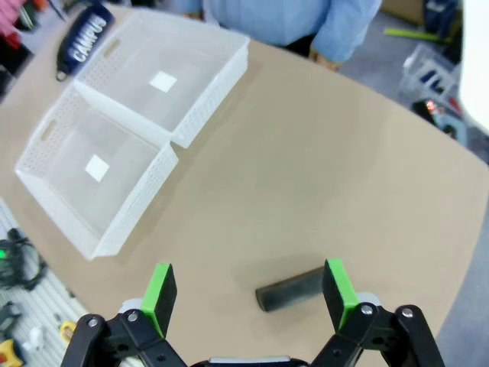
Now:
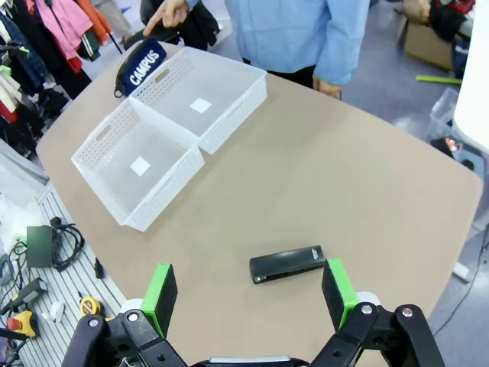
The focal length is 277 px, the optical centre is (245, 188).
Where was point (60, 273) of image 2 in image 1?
[30, 293]
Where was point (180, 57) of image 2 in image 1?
[134, 23]
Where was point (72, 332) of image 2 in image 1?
[58, 358]
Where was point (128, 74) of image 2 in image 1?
[71, 49]
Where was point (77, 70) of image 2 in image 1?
[17, 47]
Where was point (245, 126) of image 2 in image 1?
[225, 108]
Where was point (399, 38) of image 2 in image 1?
out of view
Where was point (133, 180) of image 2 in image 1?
[91, 188]
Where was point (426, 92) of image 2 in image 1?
[395, 47]
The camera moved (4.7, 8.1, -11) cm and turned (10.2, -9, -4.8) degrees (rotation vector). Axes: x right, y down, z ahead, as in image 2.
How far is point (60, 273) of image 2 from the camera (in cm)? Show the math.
Match in image 1: (30, 293)
Lens distortion: too large to triangulate
Depth by eye ~ 69.8 cm
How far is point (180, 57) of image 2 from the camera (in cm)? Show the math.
Match in image 1: (134, 23)
Lens distortion: too large to triangulate
Depth by eye ~ 68.5 cm
